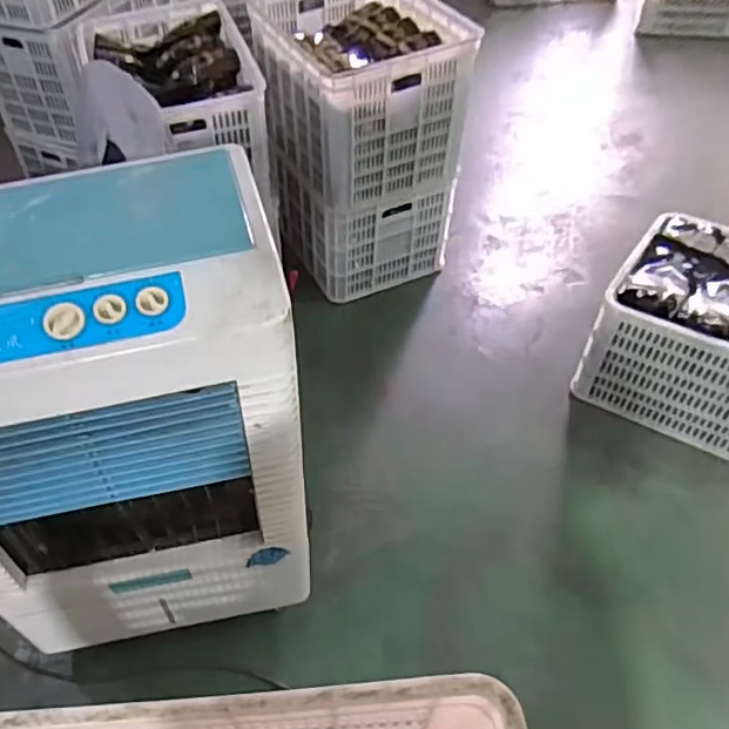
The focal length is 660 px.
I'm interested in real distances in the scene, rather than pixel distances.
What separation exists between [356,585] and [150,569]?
502 mm

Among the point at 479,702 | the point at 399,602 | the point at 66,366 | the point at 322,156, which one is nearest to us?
the point at 479,702

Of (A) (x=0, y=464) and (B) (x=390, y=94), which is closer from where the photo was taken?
(A) (x=0, y=464)

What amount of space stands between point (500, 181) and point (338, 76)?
1.233 m

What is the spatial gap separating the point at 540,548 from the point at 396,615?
370 millimetres

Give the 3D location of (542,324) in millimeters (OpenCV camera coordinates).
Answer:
(527, -100, 2170)

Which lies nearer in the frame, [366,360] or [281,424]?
[281,424]

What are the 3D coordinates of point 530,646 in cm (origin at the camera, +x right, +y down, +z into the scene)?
(34.4, 59.1, 135.7)

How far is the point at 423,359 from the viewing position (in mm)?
2104

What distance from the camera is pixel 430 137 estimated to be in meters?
2.010

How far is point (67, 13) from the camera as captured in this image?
208.4 cm

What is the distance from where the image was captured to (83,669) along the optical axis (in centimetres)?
133.2

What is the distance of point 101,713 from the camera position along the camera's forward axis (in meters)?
0.535

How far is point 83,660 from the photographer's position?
133.4 cm

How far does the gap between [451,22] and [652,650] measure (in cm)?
162.4

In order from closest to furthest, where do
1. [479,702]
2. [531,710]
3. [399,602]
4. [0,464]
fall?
[479,702]
[0,464]
[531,710]
[399,602]

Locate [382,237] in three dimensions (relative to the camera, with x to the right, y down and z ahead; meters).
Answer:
(0.038, -0.362, 2.129)

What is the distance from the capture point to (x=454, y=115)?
199.4 centimetres

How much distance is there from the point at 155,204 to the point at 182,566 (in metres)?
0.634

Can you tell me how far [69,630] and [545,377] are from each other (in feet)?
4.801

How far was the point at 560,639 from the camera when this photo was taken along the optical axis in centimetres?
138.1

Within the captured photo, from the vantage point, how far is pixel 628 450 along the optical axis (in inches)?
71.52

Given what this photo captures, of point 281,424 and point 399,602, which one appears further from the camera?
point 399,602
